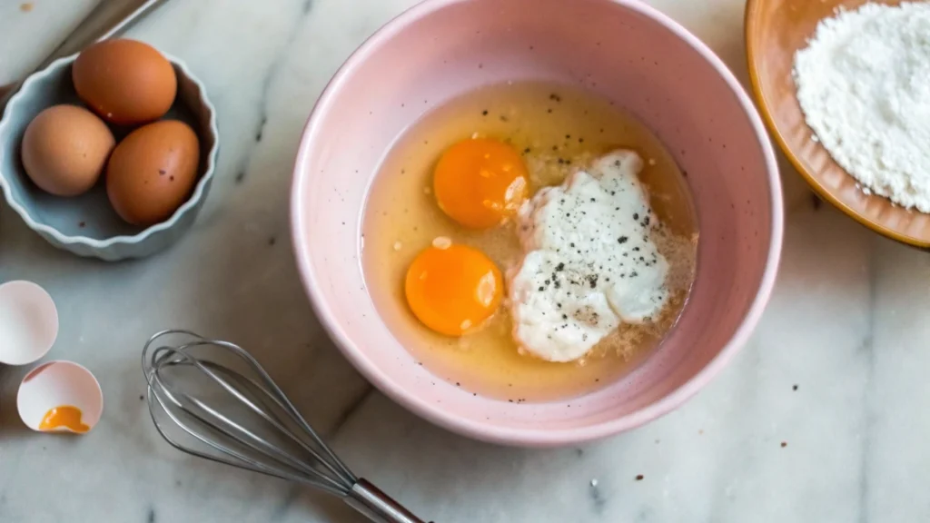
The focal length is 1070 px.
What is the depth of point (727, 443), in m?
0.501
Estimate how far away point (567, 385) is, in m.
0.501
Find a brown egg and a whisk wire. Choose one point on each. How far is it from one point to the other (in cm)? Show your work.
Brown egg: at (153, 172), depth ~ 48.7 cm
Whisk wire: at (245, 436), depth ~ 49.6 cm
Difference in the image plane ~ 12.9 cm
Depth difference = 49.6 - 48.7 = 0.9 cm
Total distance = sqrt(difference in the image plane**2 + depth difference**2) = sqrt(12.9**2 + 0.9**2) = 12.9 cm
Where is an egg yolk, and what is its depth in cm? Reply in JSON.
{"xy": [479, 182], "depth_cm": 52.8}
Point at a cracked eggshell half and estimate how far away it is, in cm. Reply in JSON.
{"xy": [60, 399], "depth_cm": 49.7}
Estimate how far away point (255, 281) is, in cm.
51.5
